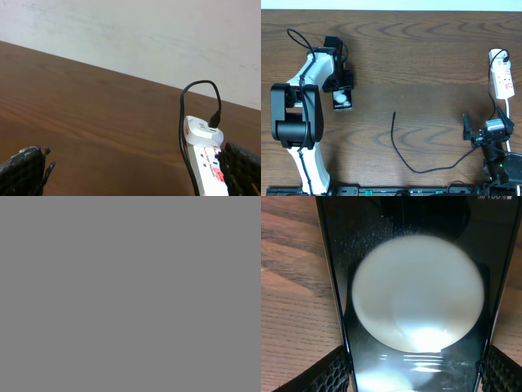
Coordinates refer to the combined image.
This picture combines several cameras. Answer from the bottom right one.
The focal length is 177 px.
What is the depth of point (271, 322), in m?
0.089
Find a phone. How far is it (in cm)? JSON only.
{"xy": [416, 299], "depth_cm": 7.4}
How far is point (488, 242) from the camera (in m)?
0.068
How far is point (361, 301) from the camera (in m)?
0.075
